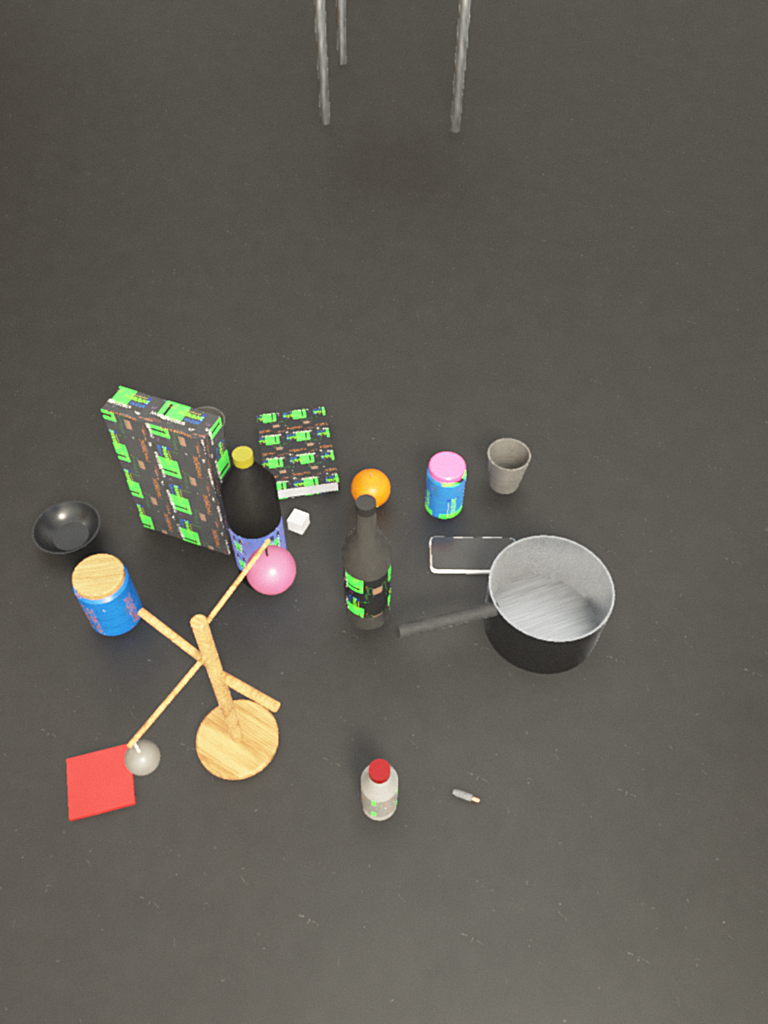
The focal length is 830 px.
Operator: Depth reading at the bottle at (x=367, y=568)? Report lengths in feet. Leave out the unit.
Robot: 4.2
Operator: What is the depth value of the box at (x=172, y=466)? Report lengths in feet. Leave out the unit.
Robot: 4.4
Operator: I need the depth offset of the spot at (x=731, y=531) relative to the spot at (x=229, y=735), please. Report lengths in feet. Leave out the unit.
Robot: 0.9
Operator: How far from the camera would you say the jar at (x=445, y=485) is? Report lengths in feet. Leave out the unit.
Robot: 4.9
Operator: Please report the distance between the lens and the spot at (x=261, y=470). Report lengths in feet. Leave out the unit.
Robot: 4.2
Operator: What's the camera depth reading for the spot at (x=217, y=859)? Report lengths in feet. Leave out the unit.
Robot: 3.9
Operator: Calculate the distance from the jar at (x=445, y=485) to the box at (x=172, y=466). Report lengths in feet. Leave out the unit.
Robot: 1.5
Operator: What distance separates the spot at (x=245, y=540) from the camera? Report lengths in feet. Leave out the unit.
Robot: 4.4
